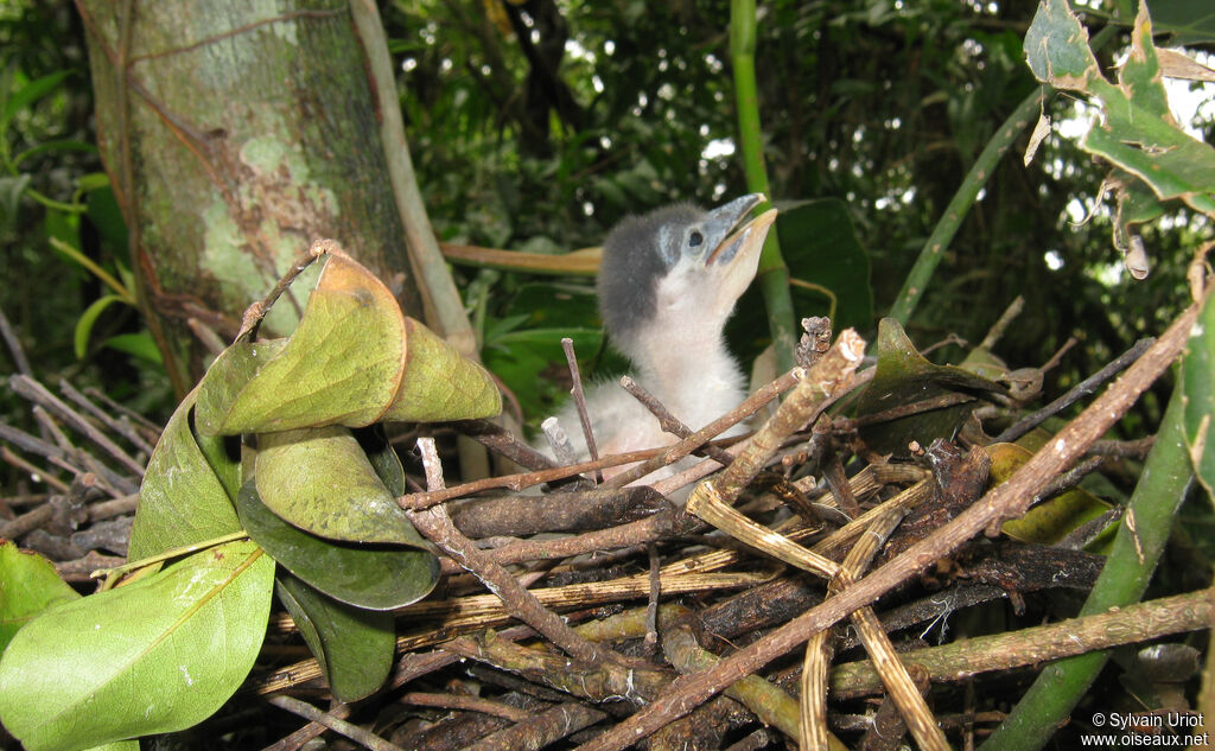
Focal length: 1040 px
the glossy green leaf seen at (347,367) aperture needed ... 5.1 cm
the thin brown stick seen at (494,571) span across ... 0.7 cm
